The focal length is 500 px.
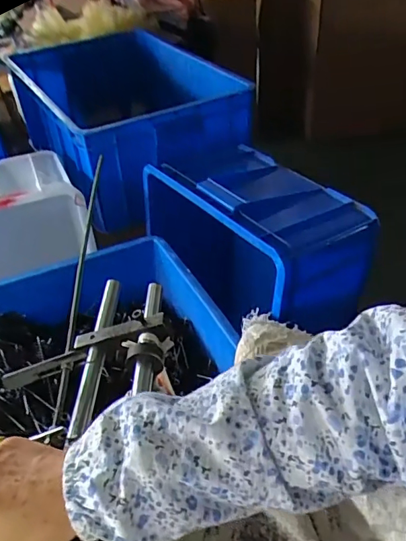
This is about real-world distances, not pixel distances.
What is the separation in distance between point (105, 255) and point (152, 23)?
2.581 feet

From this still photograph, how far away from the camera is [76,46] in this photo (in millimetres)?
1224

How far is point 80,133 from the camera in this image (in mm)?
928

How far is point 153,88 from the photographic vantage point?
125.4 cm

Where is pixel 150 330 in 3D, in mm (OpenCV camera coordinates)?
(-48, 55, 454)

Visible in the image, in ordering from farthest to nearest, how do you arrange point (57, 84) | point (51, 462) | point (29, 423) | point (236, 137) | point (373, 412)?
point (57, 84), point (236, 137), point (29, 423), point (51, 462), point (373, 412)

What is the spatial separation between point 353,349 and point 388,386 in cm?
2.7

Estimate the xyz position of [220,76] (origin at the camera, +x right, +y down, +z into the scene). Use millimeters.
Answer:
(39, -419, 1092)

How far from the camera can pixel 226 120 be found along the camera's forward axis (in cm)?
101.2

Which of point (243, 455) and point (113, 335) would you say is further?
point (113, 335)

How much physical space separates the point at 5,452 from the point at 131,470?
0.324 ft

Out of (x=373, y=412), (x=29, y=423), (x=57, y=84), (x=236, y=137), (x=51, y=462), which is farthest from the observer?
(x=57, y=84)

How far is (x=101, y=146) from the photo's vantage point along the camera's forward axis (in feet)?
3.11

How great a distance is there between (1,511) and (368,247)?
2.468 ft

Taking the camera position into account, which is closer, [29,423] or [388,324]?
[388,324]

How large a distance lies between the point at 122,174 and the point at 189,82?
0.34m

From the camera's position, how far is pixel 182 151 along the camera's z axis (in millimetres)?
966

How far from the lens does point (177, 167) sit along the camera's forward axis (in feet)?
3.06

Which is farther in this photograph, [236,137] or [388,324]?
[236,137]

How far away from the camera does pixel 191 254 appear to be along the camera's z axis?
105.3 cm

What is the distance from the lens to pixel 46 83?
50.92 inches

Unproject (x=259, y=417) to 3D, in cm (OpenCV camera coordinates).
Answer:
(3.3, 8.6, 29.0)

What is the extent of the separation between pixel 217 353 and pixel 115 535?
509 millimetres
